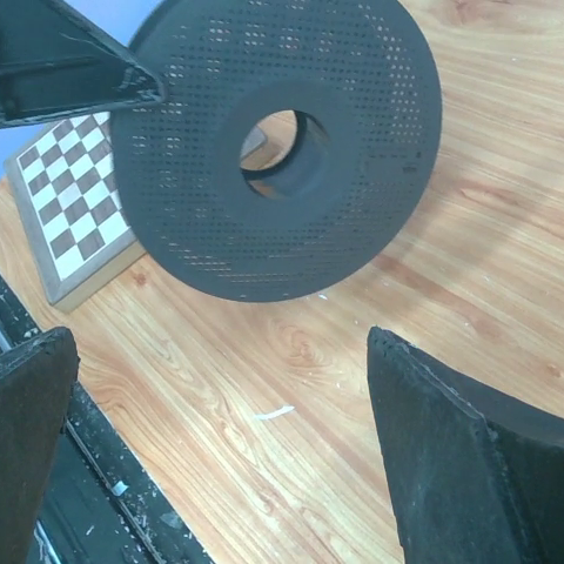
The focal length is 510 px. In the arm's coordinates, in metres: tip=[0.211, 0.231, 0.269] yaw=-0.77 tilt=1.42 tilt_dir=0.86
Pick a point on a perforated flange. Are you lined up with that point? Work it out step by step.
Perforated flange: pixel (329, 59)
Where the gripper would land if lowered straight down: (370, 475)
Offset right in the image ≈ 0.039 m (measured in the arm's xy plane; from this camera angle, the point appears left of the landing spot)
Offset up in the image ≈ 0.175 m
Image right, in the arm's axes = (cos(yaw), sin(yaw)) = (cos(-0.77), sin(-0.77)) = (0.718, -0.696)
Image up, in the arm's axes = (-sin(yaw), cos(yaw)) = (0.696, 0.718)
Move = offset right * image right + offset up * image up = 0.039 * (0.718, -0.696) + 0.175 * (0.696, 0.718) = (0.150, 0.099) m
Goal = tip + move = (0.211, 0.231) + (0.150, 0.099) = (0.361, 0.330) m
Distance to move = sqrt(0.150^2 + 0.099^2) = 0.180 m
Lined up (within 0.02 m)? 0.180 >= 0.02, so no
